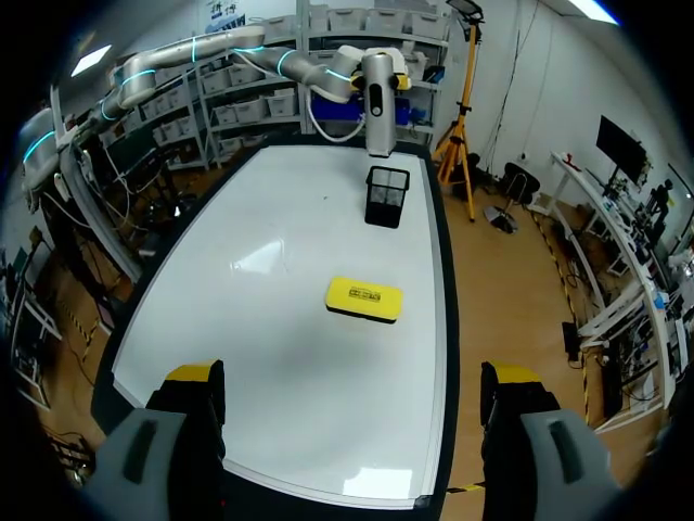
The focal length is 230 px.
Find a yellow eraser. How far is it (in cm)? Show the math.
Pixel: (352, 297)
Endpoints: (328, 292), (400, 307)
Size in pixels = √((400 - 328)² + (307 - 292)²) = 74 px
Physical size ≈ 10.8 cm
Depth = focal length · physical size / size in pixels = 230 · 10.8 / 74 = 33.6 cm
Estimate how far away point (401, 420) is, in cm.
24.1
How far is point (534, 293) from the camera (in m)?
1.28
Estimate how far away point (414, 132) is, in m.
2.02
